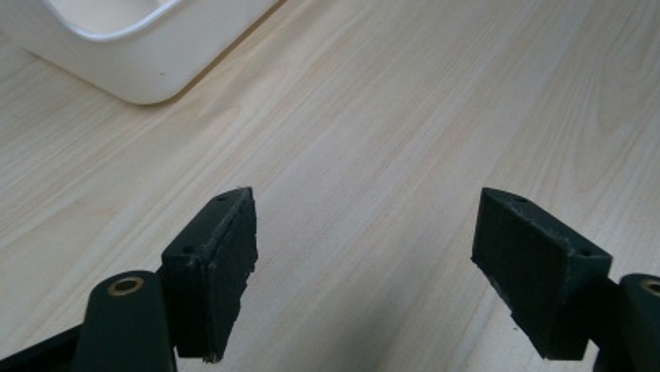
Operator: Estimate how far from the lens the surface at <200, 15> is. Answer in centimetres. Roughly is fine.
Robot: 18 cm
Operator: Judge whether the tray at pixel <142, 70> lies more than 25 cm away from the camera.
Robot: no
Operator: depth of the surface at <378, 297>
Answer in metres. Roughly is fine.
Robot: 0.14 m
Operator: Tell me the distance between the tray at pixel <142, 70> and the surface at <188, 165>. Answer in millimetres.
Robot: 50 mm
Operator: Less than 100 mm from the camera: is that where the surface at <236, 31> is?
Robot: no
